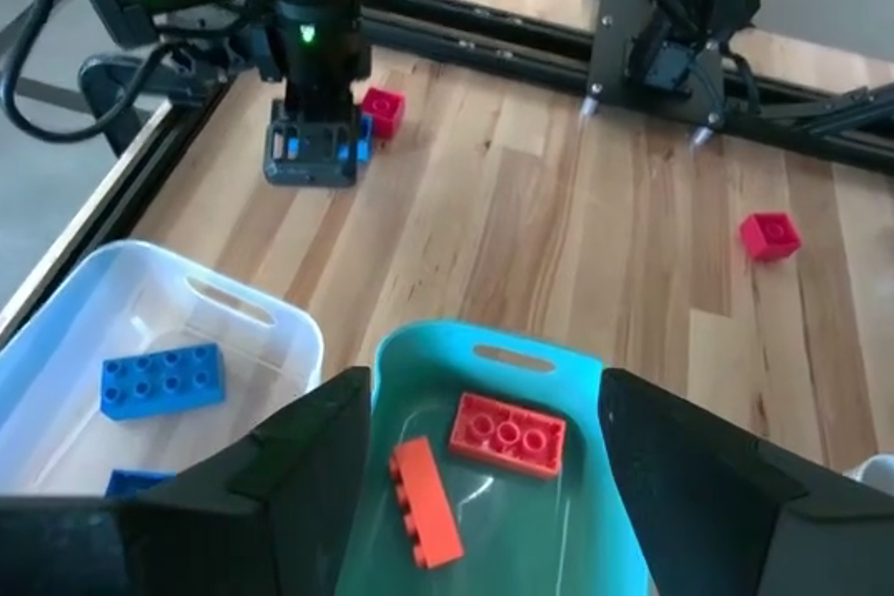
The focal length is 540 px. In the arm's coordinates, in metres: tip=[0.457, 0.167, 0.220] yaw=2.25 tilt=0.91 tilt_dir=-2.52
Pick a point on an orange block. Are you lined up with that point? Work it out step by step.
Orange block: pixel (428, 500)
Spot straight below the gripper: (438, 539)
Offset right in the image ≈ -0.006 m
Offset up in the image ≈ 0.019 m
Image right, in the arm's axes = (cos(yaw), sin(yaw)) = (cos(2.25), sin(2.25)) = (-0.628, 0.778)
Image up, in the arm's axes = (-sin(yaw), cos(yaw)) = (-0.778, -0.628)
Move = offset right * image right + offset up * image up = -0.006 * (-0.628, 0.778) + 0.019 * (-0.778, -0.628) = (-0.011, -0.017) m
New position = tip + move = (0.457, 0.167) + (-0.011, -0.017) = (0.446, 0.150) m
Length of the move = sqrt((-0.011)^2 + (-0.017)^2) = 0.02025 m
Lined up (within 0.02 m)? 0.02025 >= 0.02, so no
